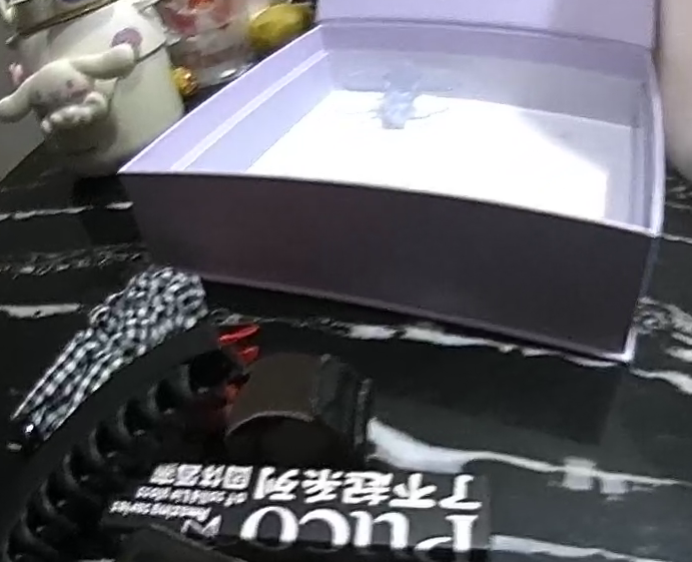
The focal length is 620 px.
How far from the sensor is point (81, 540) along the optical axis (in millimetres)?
182

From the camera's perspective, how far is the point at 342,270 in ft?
0.820

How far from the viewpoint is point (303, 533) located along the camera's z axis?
0.157 meters

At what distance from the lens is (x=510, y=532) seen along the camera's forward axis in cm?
16.9

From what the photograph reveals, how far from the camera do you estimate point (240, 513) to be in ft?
0.537

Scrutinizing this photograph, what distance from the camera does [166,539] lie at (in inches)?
5.66

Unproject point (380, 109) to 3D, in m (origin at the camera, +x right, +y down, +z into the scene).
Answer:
(0.022, -0.116, 0.402)

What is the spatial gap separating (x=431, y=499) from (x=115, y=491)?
0.096m

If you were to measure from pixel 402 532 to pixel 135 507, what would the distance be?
8.0 centimetres

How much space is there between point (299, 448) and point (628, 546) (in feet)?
0.343

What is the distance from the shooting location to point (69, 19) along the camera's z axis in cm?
32.1

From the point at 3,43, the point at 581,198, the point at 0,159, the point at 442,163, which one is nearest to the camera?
the point at 581,198

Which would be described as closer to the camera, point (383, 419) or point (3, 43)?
point (383, 419)

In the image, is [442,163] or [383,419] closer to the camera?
[383,419]

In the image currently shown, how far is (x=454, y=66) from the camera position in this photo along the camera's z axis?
39.7cm

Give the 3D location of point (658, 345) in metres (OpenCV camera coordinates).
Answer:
(0.124, 0.019, 0.224)

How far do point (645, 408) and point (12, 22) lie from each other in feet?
1.309

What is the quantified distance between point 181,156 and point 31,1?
15.4 cm

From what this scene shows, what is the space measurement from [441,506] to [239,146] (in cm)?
25.0

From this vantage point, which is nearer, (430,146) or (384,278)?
(384,278)

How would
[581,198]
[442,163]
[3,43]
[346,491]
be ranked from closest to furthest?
[346,491], [581,198], [442,163], [3,43]

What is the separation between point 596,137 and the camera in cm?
35.6

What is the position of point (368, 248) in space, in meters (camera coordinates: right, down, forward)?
(0.008, -0.012, 0.238)
